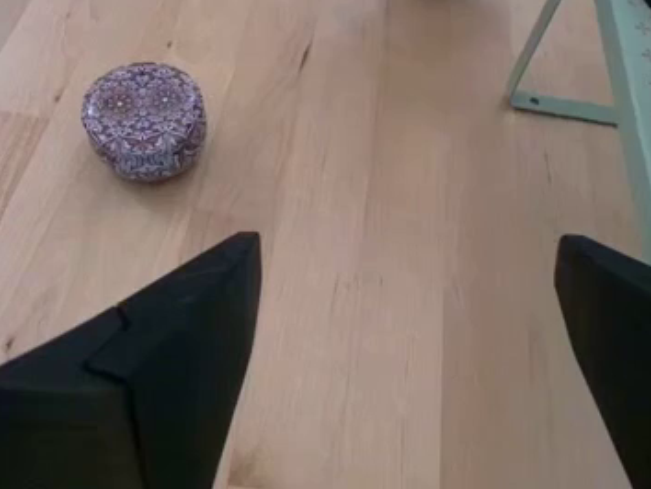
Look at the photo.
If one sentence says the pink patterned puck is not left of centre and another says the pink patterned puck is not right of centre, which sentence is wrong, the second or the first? The first.
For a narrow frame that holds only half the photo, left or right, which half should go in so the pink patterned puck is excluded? Right.
